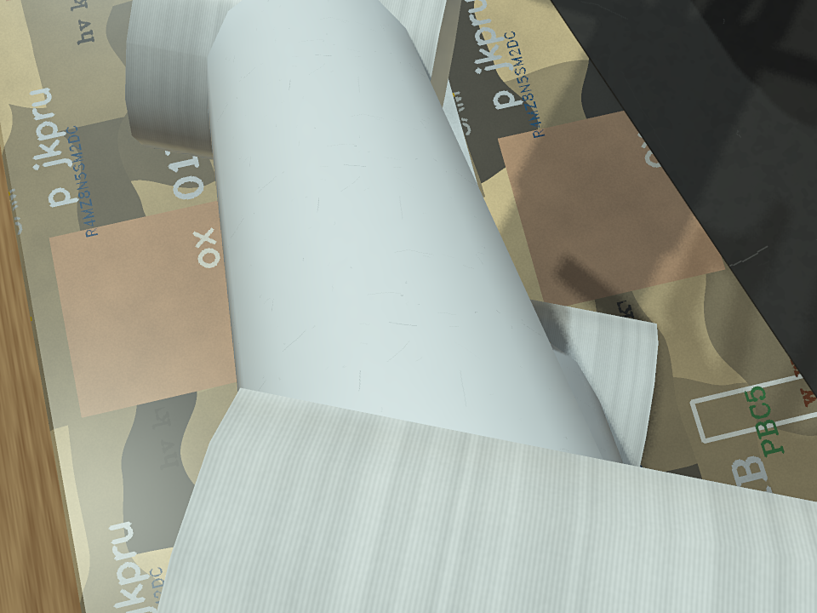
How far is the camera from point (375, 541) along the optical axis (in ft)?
0.57

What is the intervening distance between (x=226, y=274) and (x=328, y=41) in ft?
0.21

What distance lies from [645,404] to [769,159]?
0.841 feet

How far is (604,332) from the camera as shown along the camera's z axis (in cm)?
45.2

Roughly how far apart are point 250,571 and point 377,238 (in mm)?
98

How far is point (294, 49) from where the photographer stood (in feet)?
1.12

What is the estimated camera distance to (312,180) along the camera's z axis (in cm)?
28.2

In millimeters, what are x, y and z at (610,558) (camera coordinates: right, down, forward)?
(23, 29, 175)

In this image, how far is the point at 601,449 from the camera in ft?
0.94

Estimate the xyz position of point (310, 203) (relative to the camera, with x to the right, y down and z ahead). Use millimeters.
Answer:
(-18, -18, 276)

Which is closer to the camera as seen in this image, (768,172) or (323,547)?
(323,547)

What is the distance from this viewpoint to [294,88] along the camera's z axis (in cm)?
32.1

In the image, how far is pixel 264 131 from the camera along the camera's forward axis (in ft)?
1.03

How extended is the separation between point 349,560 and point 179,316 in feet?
1.57

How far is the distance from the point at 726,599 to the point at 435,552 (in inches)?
1.30

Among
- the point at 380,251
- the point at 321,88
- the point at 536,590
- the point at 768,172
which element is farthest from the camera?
the point at 768,172

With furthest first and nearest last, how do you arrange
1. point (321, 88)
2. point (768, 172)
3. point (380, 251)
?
point (768, 172) → point (321, 88) → point (380, 251)

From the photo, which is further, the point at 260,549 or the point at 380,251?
the point at 380,251

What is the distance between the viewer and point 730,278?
646 mm

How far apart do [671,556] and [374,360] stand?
6.4 cm

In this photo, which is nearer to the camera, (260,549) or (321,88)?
(260,549)

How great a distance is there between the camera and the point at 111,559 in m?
0.61

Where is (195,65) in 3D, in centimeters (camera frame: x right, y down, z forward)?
(-5.4, -6.1, 39.1)
